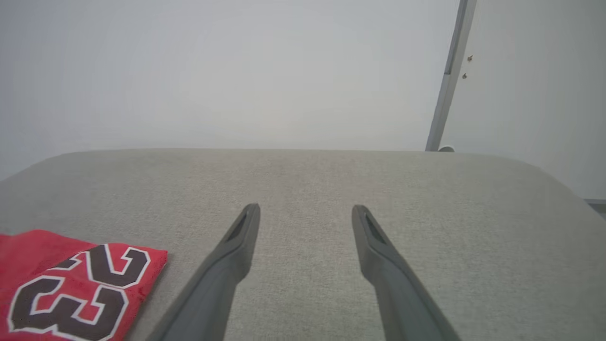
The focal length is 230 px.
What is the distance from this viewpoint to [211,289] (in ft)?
0.222

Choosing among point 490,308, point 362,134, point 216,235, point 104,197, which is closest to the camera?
point 490,308

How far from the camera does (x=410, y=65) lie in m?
0.497

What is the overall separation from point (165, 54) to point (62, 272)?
538 millimetres

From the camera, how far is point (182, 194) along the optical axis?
13.02 inches

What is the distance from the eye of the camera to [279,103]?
0.588 meters

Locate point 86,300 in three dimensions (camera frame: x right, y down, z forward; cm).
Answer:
(-16.7, 9.9, 17.5)

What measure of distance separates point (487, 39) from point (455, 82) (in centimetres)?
10.4

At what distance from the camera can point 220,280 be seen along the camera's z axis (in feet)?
0.234

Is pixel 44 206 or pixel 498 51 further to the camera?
pixel 498 51

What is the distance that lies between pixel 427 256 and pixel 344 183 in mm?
136

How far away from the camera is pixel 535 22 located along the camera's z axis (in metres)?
0.466

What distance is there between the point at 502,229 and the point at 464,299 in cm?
11.0

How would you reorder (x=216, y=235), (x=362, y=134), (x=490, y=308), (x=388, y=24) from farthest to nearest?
(x=362, y=134) → (x=388, y=24) → (x=216, y=235) → (x=490, y=308)

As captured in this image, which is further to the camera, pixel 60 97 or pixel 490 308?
pixel 60 97

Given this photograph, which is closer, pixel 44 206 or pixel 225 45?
pixel 44 206

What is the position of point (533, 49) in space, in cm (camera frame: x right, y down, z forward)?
(51.2, -27.1, 49.4)

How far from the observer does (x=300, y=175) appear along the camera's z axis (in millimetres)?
353

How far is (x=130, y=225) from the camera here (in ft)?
0.945

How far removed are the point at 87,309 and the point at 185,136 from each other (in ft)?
1.897

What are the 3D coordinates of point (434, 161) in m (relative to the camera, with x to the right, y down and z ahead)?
(0.215, -0.016, 0.382)

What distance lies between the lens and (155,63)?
575 mm

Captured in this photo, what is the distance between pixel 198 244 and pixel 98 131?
730 mm
